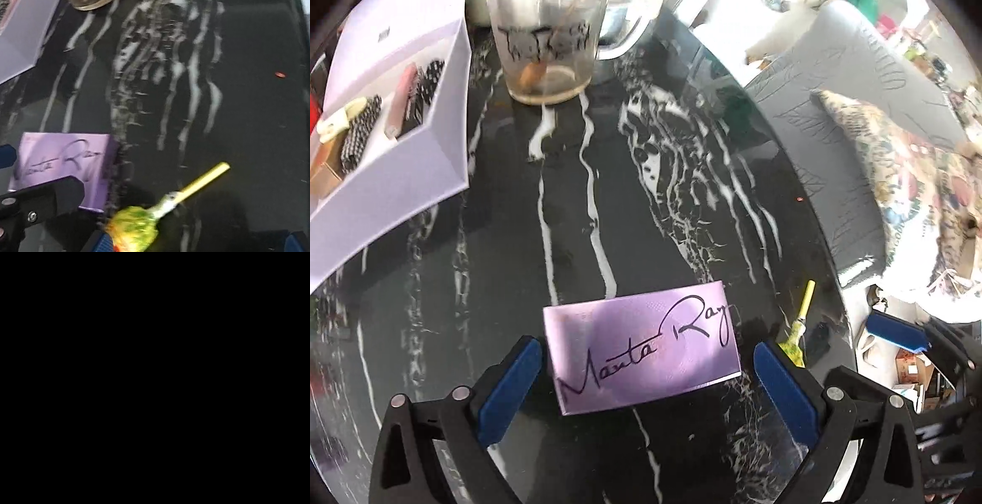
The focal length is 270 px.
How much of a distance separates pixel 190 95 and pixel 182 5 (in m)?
0.103

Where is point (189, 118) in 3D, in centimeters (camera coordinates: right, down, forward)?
(2.3, -0.5, 17.9)

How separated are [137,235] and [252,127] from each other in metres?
0.094

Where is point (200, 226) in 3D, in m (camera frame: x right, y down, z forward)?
(0.025, 0.057, 0.146)

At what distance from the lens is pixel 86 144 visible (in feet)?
0.590

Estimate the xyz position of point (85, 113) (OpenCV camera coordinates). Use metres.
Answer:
(-0.057, -0.011, 0.215)

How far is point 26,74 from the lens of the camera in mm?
279

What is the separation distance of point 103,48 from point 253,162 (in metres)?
0.170

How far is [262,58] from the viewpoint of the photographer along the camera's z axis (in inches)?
7.07

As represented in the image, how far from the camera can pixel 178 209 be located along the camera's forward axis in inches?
6.09

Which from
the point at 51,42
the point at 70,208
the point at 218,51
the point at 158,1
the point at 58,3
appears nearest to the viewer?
the point at 70,208

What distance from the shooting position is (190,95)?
186 millimetres

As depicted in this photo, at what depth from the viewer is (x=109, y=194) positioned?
0.176m

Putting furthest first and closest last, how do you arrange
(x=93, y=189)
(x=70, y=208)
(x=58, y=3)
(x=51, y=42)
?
(x=58, y=3), (x=51, y=42), (x=93, y=189), (x=70, y=208)

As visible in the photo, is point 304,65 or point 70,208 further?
point 304,65

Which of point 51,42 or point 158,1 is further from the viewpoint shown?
point 51,42

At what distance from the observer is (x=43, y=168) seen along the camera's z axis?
0.187 meters

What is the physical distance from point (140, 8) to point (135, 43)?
0.169 ft

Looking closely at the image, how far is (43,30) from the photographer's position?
30.1 centimetres

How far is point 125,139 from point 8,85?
7.52 inches

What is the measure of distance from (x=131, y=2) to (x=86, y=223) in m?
0.216

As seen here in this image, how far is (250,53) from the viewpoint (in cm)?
18.5

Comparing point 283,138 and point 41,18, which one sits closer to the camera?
point 283,138
